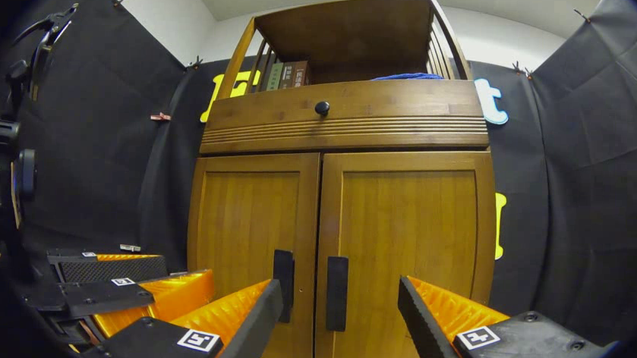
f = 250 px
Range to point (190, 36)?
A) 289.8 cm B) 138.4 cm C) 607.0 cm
B
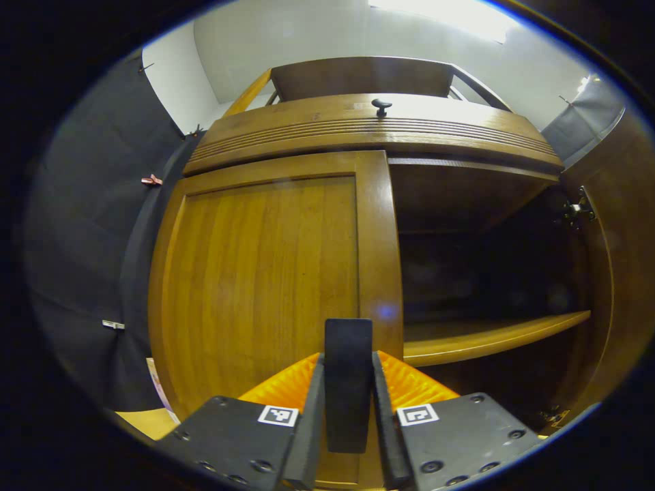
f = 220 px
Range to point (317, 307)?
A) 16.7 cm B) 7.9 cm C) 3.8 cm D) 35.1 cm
A
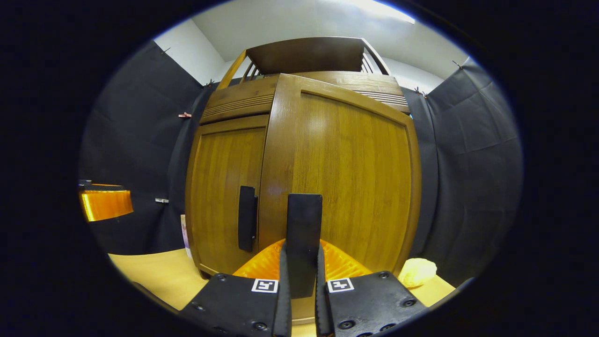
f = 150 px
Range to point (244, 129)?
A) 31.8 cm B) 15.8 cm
A
